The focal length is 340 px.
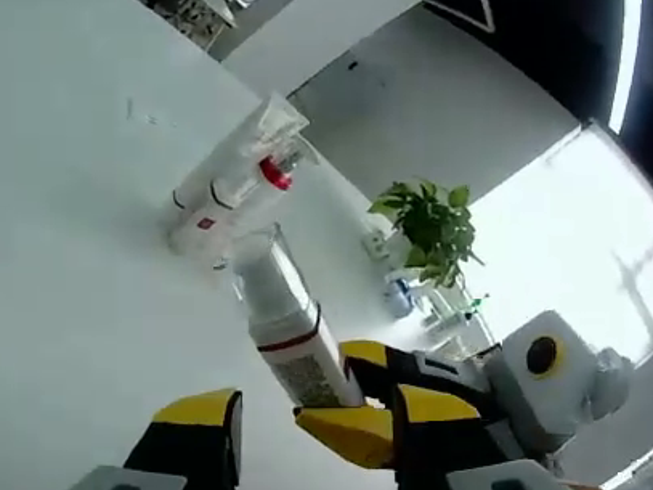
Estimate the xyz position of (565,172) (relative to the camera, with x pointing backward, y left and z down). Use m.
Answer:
(-2.140, -1.885, -0.550)

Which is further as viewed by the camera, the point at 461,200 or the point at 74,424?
the point at 461,200

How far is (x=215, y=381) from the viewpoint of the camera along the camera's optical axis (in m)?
0.278

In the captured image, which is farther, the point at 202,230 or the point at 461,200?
the point at 461,200

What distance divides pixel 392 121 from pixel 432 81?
0.590m

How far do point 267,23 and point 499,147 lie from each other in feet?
6.886

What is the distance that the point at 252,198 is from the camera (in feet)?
1.146

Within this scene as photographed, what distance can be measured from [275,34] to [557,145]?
8.000 ft

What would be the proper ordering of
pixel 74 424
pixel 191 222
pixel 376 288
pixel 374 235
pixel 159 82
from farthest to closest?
pixel 374 235 → pixel 376 288 → pixel 159 82 → pixel 191 222 → pixel 74 424

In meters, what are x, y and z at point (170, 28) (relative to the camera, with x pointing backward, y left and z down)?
(-0.722, 0.423, -0.596)

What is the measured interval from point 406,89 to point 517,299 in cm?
215.4

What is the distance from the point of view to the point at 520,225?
7.378 ft

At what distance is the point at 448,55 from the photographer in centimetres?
285.7

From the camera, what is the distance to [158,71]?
0.521 metres

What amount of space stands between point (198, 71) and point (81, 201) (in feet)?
1.970

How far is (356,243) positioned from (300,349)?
2.911 feet

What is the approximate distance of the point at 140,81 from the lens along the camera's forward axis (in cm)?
44.8

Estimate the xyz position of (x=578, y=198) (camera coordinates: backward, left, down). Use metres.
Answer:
(-2.049, -1.926, -0.339)

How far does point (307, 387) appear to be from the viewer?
0.133 metres

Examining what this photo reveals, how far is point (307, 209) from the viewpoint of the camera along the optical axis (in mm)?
784

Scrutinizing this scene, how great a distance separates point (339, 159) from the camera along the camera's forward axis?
3145 mm

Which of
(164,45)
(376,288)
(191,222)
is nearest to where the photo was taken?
(191,222)

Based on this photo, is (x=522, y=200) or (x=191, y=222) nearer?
(x=191, y=222)
